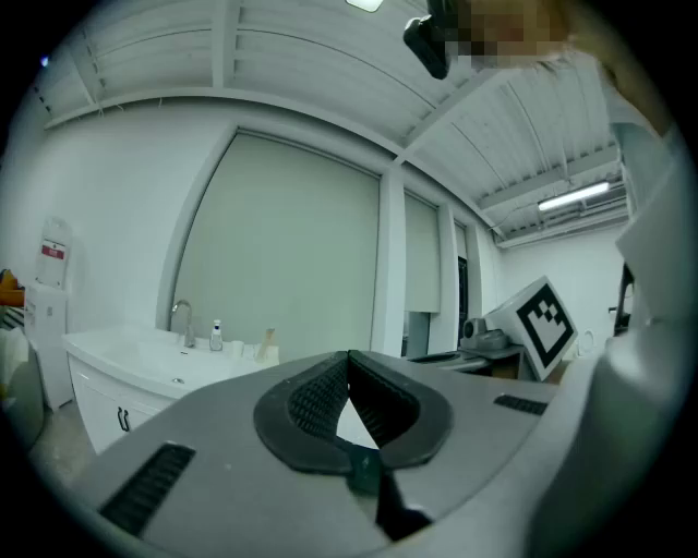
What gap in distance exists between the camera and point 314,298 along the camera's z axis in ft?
3.902

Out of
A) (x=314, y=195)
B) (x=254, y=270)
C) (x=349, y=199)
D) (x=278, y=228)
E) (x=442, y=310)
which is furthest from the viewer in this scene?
(x=442, y=310)

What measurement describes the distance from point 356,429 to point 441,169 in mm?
2490

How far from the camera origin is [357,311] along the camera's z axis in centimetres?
132.8

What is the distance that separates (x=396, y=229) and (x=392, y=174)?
652mm

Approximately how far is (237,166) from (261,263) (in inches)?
33.86

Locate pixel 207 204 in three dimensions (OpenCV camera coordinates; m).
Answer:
(-1.017, -0.526, 0.918)

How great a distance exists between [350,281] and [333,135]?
1386mm

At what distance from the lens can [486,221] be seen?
2.280 m

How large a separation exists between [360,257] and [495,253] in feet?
9.953

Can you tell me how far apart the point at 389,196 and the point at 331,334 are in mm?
1352

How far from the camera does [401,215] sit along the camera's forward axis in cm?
149.8

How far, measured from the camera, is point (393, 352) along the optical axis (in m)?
1.245

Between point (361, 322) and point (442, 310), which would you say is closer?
point (361, 322)

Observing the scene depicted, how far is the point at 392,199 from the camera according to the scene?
1476 millimetres

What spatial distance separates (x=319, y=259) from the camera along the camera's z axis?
1.246 metres

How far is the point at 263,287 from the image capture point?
1.044 m

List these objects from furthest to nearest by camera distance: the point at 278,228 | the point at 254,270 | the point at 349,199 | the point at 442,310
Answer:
the point at 442,310
the point at 349,199
the point at 278,228
the point at 254,270

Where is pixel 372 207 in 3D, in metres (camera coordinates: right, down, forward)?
(0.240, -0.693, 1.561)

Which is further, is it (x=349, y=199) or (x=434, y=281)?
(x=434, y=281)

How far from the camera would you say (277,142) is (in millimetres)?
1204

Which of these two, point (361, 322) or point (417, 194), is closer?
point (361, 322)

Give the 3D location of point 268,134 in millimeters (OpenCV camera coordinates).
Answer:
(-740, -1329, 1157)
